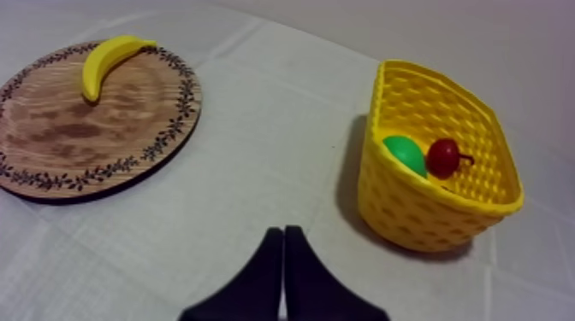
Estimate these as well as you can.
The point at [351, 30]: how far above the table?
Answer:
3.8 cm
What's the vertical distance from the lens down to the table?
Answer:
26.9 cm
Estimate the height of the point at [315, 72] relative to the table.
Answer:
0.0 cm
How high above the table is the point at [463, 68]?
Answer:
6.3 cm
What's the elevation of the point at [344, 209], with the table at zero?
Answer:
0.0 cm
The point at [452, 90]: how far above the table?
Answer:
9.6 cm
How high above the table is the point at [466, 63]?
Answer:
7.3 cm
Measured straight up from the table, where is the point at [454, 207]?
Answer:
9.7 cm
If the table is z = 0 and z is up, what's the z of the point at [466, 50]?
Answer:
9.8 cm
